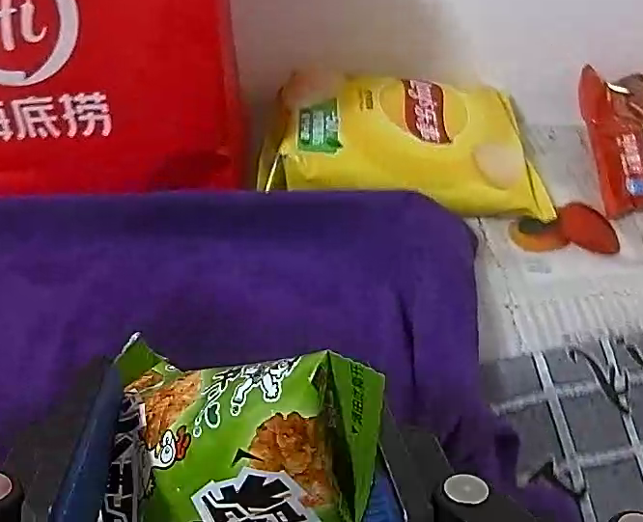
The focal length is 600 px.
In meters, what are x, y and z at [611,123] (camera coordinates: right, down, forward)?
(0.218, -0.096, 0.396)

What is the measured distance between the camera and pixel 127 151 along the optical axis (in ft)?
1.05

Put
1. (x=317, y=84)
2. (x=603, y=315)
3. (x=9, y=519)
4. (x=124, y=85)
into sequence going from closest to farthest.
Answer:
(x=9, y=519), (x=124, y=85), (x=603, y=315), (x=317, y=84)

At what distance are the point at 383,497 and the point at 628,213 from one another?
383 mm

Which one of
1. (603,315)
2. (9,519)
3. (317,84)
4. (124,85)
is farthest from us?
(317,84)

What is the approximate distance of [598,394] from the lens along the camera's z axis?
0.28 m

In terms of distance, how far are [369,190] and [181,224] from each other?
11.1cm

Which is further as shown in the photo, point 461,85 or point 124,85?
point 461,85

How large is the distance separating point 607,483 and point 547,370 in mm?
69

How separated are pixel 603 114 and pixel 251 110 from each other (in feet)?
0.88

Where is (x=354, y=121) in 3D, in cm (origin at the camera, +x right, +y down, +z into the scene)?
(2.2, -8.7, 36.9)

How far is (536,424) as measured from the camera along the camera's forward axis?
273mm

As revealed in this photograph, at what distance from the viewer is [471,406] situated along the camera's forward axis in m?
0.24

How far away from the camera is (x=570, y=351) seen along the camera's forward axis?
29.9 cm

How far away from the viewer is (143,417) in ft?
0.33

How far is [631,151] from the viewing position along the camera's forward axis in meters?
0.38

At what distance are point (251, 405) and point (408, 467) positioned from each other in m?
0.03

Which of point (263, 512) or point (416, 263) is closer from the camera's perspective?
point (263, 512)

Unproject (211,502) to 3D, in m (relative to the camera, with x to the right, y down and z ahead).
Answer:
(-0.016, 0.039, 0.089)

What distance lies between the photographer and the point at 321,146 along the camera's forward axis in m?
0.35

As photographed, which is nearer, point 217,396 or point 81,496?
point 81,496

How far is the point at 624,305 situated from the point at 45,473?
341 mm

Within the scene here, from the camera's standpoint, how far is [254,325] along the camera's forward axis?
31.4 cm
